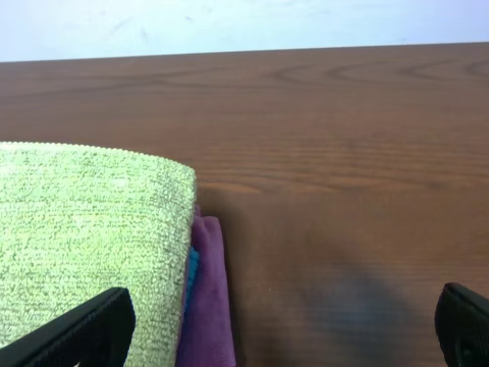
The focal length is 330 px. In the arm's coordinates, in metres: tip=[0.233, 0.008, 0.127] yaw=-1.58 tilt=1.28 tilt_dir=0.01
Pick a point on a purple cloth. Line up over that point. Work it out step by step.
Purple cloth: at (210, 297)
Going straight down, the gripper lands: below the picture
Gap right in the picture ~ -0.050 m
Gap up in the picture ~ 0.065 m
Picture right, in the arm's axes = (cos(yaw), sin(yaw)) = (cos(-1.58), sin(-1.58)) = (-0.009, -1.000)
Picture up, in the arm's axes = (-sin(yaw), cos(yaw)) = (1.000, -0.009)
Move = gap right * picture right + gap up * picture up = -0.050 * (-0.009, -1.000) + 0.065 * (1.000, -0.009) = (0.065, 0.049) m
Target = tip + move = (0.233, 0.008) + (0.065, 0.049) = (0.298, 0.057) m
Distance to move = sqrt(0.065**2 + 0.049**2) = 0.081 m
Lined up already (within 0.02 m)? 0.081 >= 0.02, so no
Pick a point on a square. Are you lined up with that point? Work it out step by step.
Square: at (53, 245)
Going straight down, the gripper lands: below the picture
Gap right in the picture ~ -0.115 m
Gap up in the picture ~ 0.053 m
Picture right, in the arm's axes = (cos(yaw), sin(yaw)) = (cos(-1.58), sin(-1.58)) = (-0.009, -1.000)
Picture up, in the arm's axes = (-sin(yaw), cos(yaw)) = (1.000, -0.009)
Move = gap right * picture right + gap up * picture up = -0.115 * (-0.009, -1.000) + 0.053 * (1.000, -0.009) = (0.054, 0.115) m
Target = tip + move = (0.233, 0.008) + (0.054, 0.115) = (0.287, 0.123) m
Distance to move = sqrt(0.054**2 + 0.115**2) = 0.127 m
Lined up (within 0.02 m)? 0.127 >= 0.02, so no
